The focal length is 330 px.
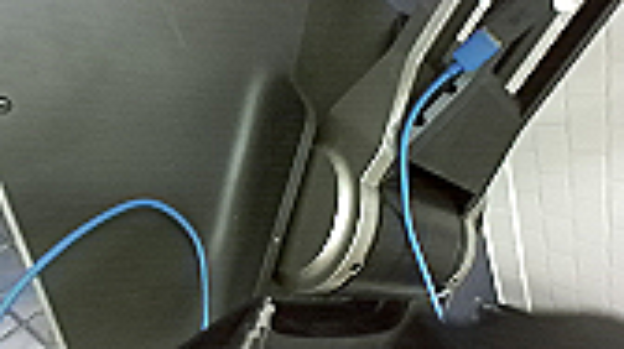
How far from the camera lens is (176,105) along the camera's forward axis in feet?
0.774

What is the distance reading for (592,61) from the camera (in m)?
0.735

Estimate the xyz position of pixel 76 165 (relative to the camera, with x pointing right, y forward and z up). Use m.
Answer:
(-0.138, 0.198, 0.011)

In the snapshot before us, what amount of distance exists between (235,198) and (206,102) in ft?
0.250

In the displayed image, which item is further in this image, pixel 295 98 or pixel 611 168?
pixel 611 168

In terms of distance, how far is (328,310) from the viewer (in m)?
0.357

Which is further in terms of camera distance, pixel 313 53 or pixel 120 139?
pixel 313 53

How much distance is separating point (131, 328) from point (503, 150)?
0.300 m

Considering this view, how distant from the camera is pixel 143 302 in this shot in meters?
0.223

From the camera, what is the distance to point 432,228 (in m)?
0.270

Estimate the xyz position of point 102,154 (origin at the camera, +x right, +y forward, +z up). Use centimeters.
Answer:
(-12.8, 20.7, 1.9)

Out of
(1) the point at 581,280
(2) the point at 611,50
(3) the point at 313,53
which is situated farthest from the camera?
(1) the point at 581,280

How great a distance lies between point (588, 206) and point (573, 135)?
0.233m

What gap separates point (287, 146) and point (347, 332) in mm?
191

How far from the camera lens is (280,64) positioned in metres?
0.294

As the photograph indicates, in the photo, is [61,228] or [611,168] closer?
[61,228]

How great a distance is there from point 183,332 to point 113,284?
2.50 inches

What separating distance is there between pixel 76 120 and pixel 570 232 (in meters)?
1.270

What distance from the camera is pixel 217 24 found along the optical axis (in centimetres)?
25.7

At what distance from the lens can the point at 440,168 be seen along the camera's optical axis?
0.241 meters

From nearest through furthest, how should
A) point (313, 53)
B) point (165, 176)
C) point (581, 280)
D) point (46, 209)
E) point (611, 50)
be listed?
point (46, 209), point (165, 176), point (313, 53), point (611, 50), point (581, 280)

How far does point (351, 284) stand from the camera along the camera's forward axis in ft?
0.793

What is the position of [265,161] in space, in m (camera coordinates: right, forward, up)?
(-0.033, 0.262, 0.018)
